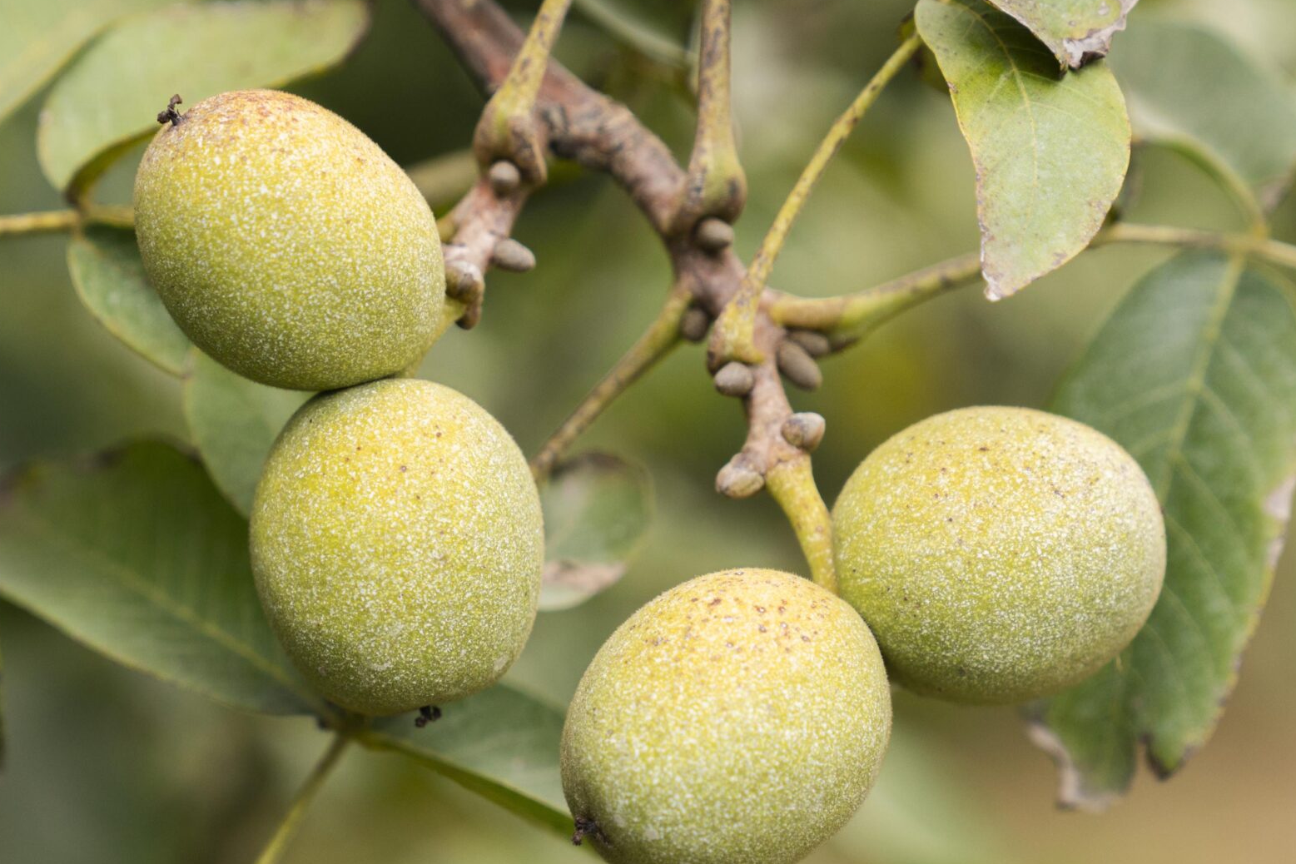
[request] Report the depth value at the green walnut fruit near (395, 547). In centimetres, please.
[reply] Around 27.1 cm.
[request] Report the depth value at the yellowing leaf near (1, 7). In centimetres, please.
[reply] Around 36.8 cm.
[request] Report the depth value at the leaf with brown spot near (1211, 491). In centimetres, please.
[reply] Around 33.2 cm.
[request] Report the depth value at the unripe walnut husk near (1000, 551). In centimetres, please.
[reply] Around 27.6 cm.
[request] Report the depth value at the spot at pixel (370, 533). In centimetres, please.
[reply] Around 27.1 cm.
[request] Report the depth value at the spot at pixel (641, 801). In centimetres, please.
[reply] Around 26.5 cm.
